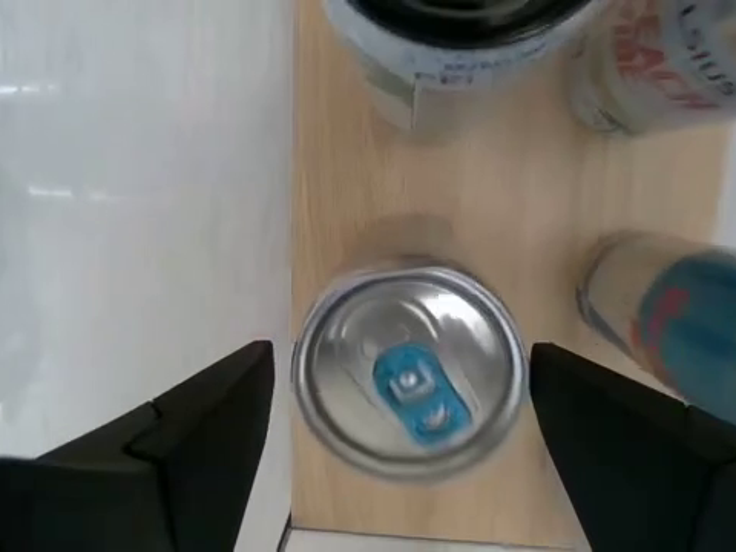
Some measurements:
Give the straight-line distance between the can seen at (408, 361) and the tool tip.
~1 millimeter

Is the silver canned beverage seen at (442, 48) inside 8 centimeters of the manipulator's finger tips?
yep

